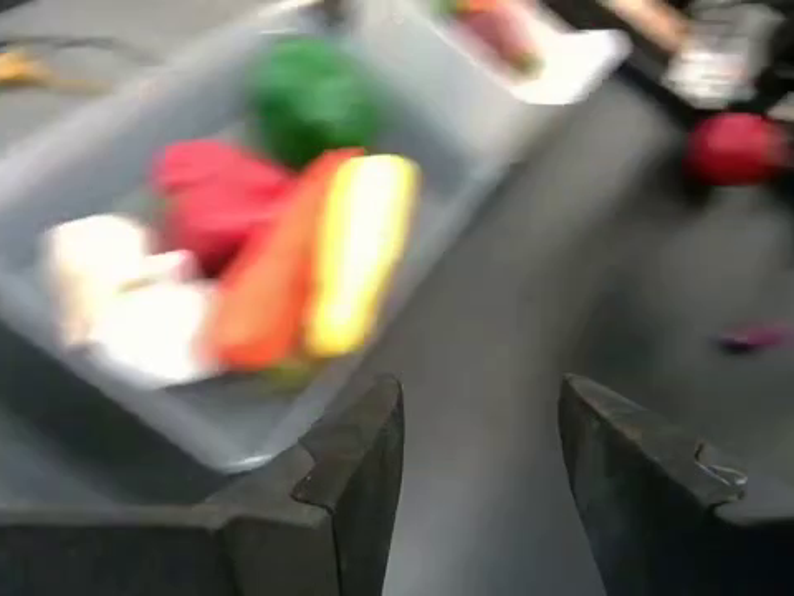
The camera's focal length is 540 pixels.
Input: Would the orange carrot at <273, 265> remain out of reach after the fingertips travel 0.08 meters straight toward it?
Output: Yes.
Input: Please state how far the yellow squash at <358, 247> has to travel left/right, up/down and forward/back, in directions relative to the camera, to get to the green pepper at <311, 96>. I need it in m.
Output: 0.033 meters to the left, then 0.095 meters up, then 0.034 meters forward.
